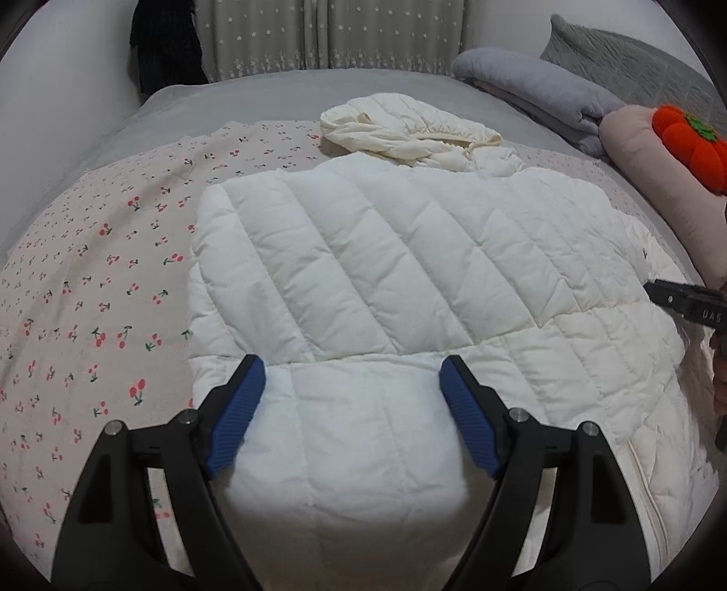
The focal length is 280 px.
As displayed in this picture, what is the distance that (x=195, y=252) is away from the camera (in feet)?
0.431

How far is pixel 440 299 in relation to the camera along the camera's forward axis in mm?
124

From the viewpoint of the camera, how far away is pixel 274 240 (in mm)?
130

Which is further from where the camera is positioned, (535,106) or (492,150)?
(535,106)

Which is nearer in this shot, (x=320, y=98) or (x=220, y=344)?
(x=220, y=344)

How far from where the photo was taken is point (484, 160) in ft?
0.836

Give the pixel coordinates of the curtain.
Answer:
(317,36)

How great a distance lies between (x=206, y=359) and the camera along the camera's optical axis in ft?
0.348

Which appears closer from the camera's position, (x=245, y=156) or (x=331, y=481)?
(x=331, y=481)

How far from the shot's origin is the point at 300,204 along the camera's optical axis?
0.144m

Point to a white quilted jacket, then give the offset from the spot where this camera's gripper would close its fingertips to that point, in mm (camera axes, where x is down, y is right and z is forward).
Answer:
(386, 254), offset (-51, 17, -1)

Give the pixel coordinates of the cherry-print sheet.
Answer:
[91,254]

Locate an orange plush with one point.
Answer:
[690, 141]

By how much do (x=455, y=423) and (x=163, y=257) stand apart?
22.3 cm

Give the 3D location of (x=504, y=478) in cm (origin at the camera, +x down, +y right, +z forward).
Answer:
(4.5, 3.6, 4.8)

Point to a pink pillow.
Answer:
[658, 181]

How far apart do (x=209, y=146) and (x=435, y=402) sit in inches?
14.41

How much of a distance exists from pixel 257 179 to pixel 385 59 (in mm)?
2186

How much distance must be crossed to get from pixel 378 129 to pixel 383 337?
234 mm

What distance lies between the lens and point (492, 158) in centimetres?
26.0

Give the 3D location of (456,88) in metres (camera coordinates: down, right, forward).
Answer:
(-0.715, 0.376, 0.753)

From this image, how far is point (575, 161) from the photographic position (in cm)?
40.0
